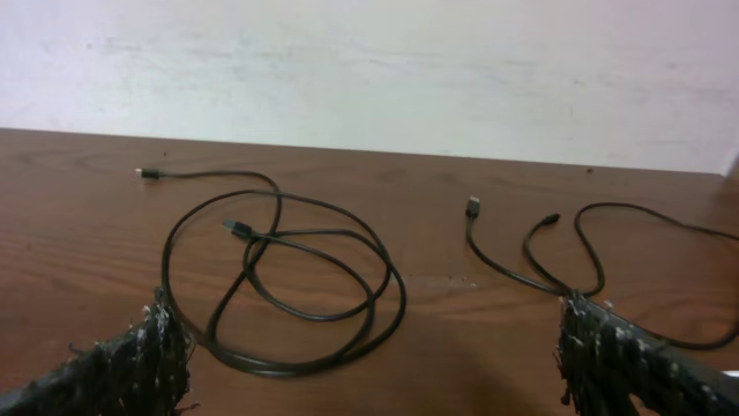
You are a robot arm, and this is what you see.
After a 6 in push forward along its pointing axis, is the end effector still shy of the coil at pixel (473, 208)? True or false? True
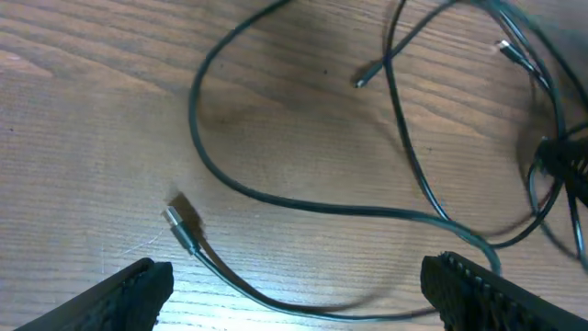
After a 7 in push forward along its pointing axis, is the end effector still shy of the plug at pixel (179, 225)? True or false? False
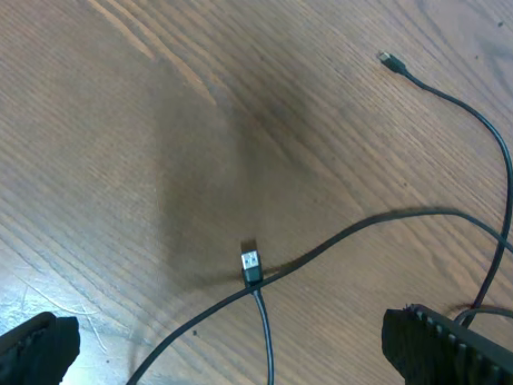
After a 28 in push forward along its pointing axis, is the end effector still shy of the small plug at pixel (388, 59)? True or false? False
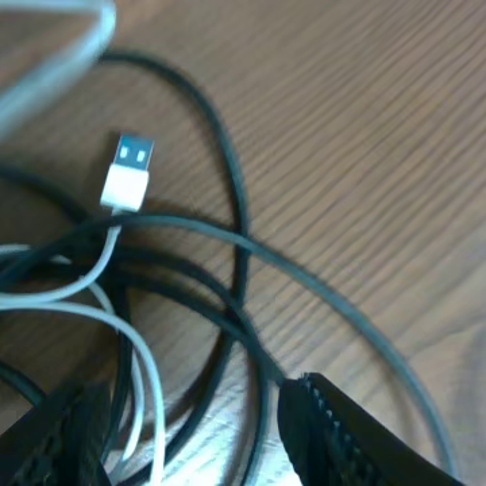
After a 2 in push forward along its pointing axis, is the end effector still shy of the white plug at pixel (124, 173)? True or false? True
